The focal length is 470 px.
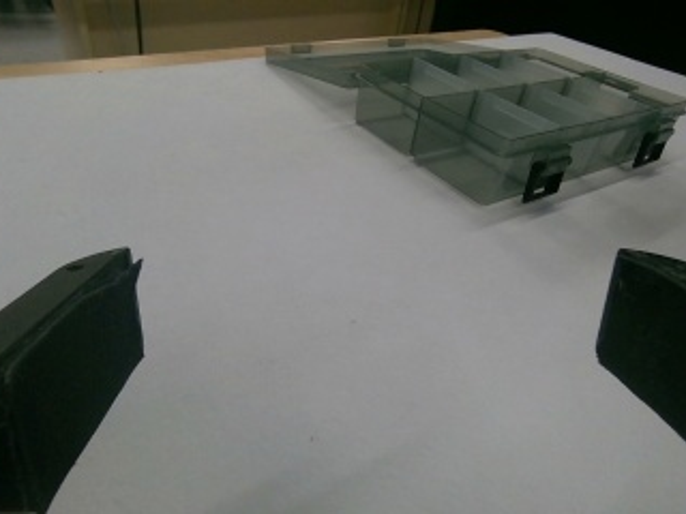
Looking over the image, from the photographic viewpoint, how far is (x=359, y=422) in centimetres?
15.2

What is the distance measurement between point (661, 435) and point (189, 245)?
19.7 centimetres

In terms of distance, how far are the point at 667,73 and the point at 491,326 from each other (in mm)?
532

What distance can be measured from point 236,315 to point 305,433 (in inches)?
2.19

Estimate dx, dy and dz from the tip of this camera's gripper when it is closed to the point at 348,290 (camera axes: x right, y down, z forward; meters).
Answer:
(-0.002, 0.007, 0.086)

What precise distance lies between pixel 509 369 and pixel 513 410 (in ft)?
0.059

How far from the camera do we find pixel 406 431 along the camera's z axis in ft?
0.498

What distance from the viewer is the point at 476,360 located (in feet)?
0.589

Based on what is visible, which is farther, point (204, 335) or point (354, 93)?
point (354, 93)

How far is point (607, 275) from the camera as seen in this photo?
23.3 centimetres

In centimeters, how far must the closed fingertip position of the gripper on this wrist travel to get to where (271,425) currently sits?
6.3

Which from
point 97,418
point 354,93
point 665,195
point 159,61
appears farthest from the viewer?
point 159,61

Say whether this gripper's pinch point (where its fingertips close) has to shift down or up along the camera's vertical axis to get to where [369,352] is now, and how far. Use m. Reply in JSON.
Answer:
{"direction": "down", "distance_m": 0.028}

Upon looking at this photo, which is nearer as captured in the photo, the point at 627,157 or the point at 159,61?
the point at 627,157

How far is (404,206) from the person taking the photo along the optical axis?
0.844 ft

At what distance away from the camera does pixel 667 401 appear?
0.077 metres

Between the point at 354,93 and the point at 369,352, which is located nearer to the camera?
the point at 369,352

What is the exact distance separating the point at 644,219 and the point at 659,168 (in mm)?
88

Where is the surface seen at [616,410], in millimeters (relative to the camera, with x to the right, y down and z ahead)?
(98, 55, 171)

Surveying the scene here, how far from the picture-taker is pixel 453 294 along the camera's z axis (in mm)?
207

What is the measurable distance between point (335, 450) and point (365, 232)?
0.386 ft

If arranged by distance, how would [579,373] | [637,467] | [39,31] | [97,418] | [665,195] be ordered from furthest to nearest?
[39,31] > [665,195] > [579,373] > [637,467] > [97,418]

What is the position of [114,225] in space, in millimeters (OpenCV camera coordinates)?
(-108, -15, 213)

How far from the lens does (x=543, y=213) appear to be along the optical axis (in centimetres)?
27.1

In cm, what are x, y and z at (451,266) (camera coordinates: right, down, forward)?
(5.1, 0.5, 22.2)

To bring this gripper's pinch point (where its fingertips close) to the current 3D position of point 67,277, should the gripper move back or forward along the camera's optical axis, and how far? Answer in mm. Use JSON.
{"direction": "back", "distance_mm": 39}

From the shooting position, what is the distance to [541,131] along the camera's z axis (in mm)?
271
